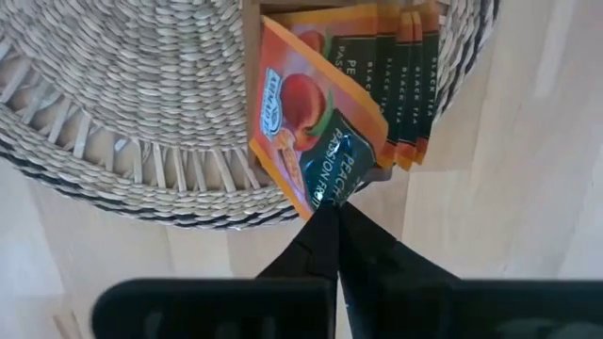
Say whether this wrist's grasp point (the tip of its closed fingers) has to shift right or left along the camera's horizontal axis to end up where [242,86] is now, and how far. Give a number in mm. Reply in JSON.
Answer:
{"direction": "left", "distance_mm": 49}

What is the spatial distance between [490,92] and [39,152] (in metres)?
0.306

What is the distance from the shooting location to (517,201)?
235mm

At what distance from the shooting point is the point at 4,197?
216 mm

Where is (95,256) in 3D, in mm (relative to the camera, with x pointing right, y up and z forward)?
(-160, -67, 235)

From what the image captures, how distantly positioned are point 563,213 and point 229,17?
28.8 cm

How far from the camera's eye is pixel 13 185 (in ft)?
0.699

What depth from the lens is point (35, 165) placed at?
0.671 ft

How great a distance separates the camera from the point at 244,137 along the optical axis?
207 mm

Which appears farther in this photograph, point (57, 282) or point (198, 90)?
point (57, 282)

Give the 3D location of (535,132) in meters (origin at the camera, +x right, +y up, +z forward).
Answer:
(0.167, 0.027, 0.216)

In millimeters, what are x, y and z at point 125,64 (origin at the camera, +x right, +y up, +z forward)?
(-110, 66, 189)

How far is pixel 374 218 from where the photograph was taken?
0.235m

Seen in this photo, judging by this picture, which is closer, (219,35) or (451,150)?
(219,35)

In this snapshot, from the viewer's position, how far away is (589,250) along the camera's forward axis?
0.254 meters

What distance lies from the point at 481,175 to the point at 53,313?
1.187 ft

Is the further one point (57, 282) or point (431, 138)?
point (57, 282)

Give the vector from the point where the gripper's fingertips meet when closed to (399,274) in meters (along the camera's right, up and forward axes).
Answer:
(0.008, -0.002, -0.050)

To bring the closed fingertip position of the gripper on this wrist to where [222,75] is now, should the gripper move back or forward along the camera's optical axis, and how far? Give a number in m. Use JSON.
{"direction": "forward", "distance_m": 0.084}

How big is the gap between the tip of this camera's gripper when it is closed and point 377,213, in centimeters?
13.4

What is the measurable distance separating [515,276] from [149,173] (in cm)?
30.9

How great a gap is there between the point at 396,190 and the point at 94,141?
21.4cm

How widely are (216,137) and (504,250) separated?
247 millimetres

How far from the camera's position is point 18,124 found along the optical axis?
19.6 centimetres

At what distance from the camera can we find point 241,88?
0.196 meters
